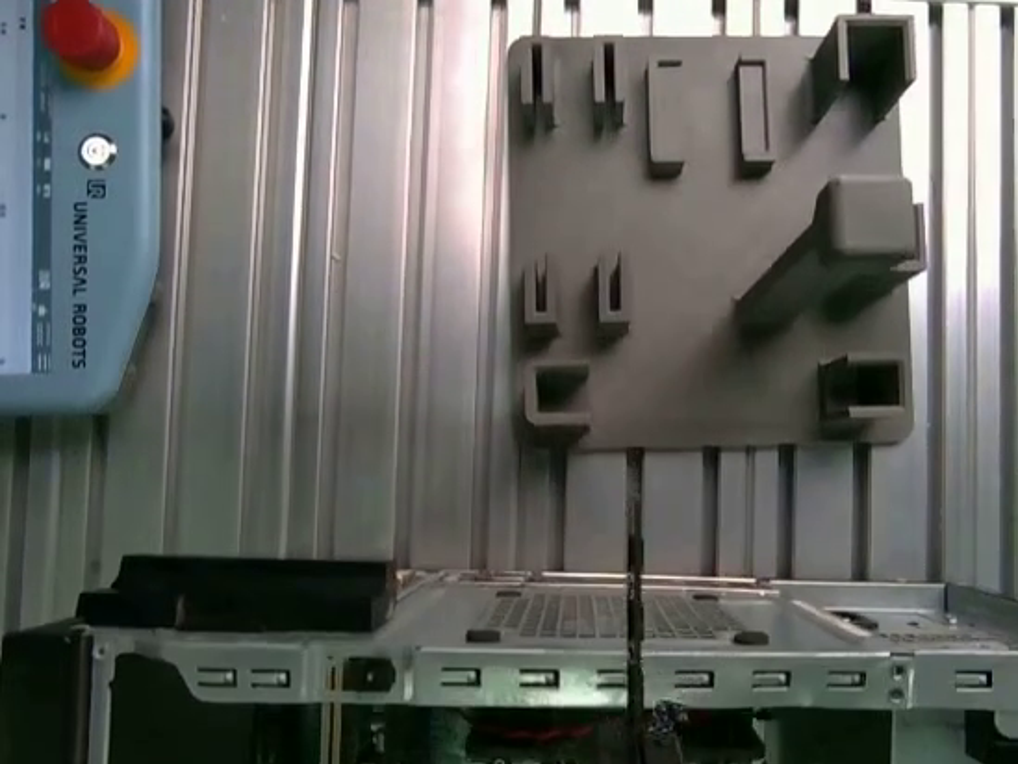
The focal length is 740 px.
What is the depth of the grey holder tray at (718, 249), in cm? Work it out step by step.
Actual size ≈ 21.5 cm
Opposite edges: (711, 40), (723, 446)
Apparent size = √((723 − 711)² + (446 − 40)²) = 406 px
Depth = focal length × actual size / apparent size = 740 × 21.5 / 406 = 39.2 cm
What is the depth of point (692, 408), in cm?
37.8
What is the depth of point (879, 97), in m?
0.378
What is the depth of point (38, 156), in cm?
34.8
